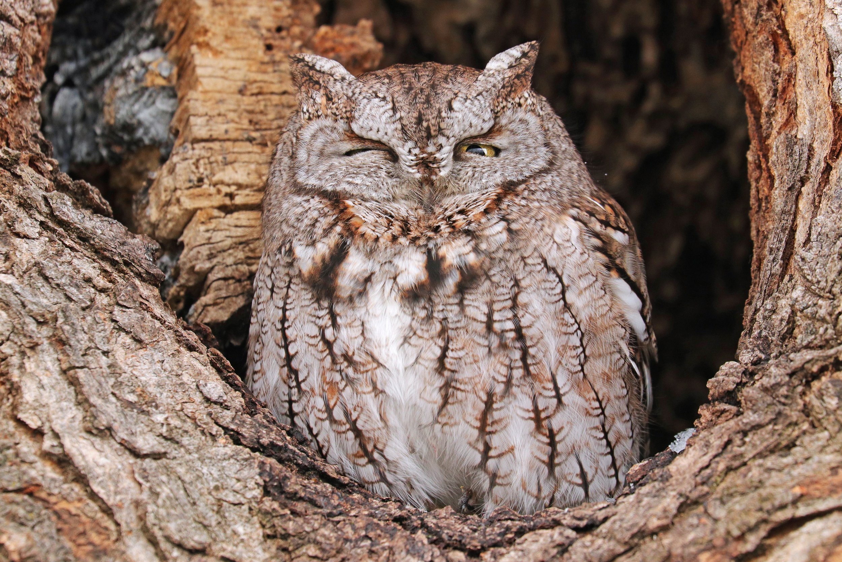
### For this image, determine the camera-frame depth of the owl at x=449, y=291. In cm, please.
The owl at x=449, y=291 sits about 34.0cm away.

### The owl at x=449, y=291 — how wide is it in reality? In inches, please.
About 5.8in.

